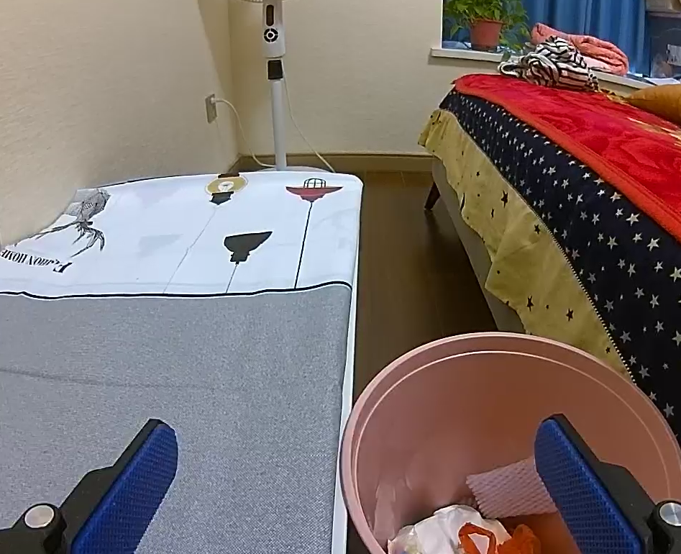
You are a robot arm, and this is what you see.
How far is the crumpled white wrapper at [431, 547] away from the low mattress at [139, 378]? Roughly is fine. Approx. 0.32 m.
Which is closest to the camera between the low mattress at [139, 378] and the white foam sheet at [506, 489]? The low mattress.
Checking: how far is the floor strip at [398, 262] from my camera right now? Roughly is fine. Approx. 1.19 m.
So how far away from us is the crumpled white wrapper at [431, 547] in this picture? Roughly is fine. Approx. 0.38 m.
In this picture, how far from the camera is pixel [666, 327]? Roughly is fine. Approx. 0.26 m.
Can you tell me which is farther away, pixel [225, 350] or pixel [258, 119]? Pixel [258, 119].
